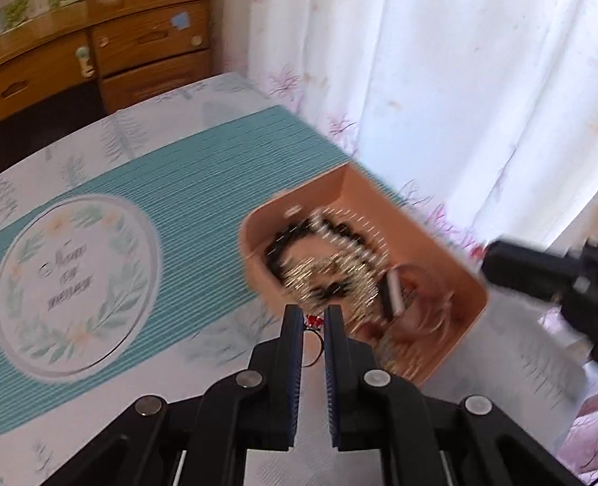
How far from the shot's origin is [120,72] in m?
0.74

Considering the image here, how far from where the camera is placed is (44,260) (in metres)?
0.26

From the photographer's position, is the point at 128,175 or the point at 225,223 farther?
the point at 128,175

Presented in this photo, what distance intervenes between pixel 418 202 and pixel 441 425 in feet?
1.56

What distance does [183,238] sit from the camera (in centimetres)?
29.6

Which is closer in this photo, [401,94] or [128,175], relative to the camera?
[128,175]

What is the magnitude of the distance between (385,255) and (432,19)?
0.28 meters

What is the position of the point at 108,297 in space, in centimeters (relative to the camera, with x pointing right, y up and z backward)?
(-16.7, -5.0, -25.2)

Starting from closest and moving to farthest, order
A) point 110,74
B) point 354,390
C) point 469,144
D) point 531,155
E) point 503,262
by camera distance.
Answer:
point 354,390 < point 503,262 < point 531,155 < point 469,144 < point 110,74

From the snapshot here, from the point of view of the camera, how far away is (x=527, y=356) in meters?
0.24

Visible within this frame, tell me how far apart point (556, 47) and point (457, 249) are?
254 millimetres

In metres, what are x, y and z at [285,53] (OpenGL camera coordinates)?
(-0.032, 0.394, -0.609)

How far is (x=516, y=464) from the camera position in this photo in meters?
0.05

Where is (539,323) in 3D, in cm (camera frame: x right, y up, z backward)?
(24.2, -8.6, -26.2)

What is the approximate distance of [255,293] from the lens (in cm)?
27.0

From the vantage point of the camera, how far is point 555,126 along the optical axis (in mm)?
245

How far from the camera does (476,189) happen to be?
0.40m

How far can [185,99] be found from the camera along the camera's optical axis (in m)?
0.44

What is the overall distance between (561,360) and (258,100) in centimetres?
50.7

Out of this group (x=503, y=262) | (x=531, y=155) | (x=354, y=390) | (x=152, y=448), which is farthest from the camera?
(x=531, y=155)

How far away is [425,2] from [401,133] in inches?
7.38

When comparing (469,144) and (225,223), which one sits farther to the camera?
(469,144)

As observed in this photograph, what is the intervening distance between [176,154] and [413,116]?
306 millimetres
